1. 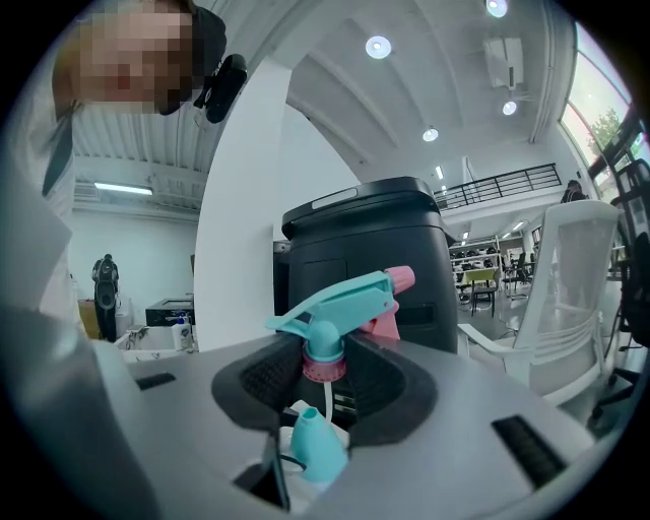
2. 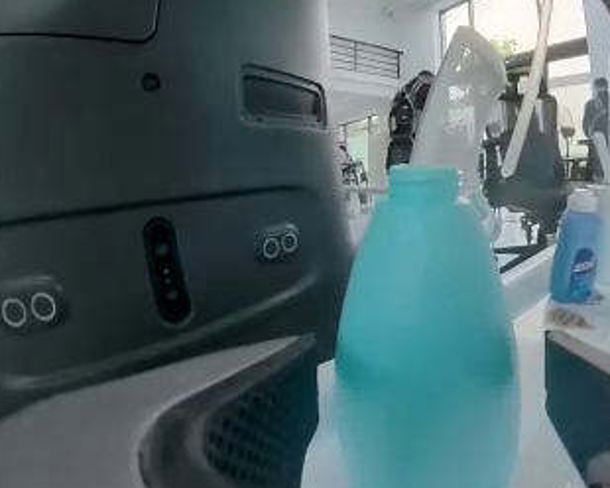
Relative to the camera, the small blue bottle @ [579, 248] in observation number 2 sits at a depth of 19cm.
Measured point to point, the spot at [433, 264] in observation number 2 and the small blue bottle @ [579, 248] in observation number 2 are 24cm apart.
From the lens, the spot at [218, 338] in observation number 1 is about 35cm away.
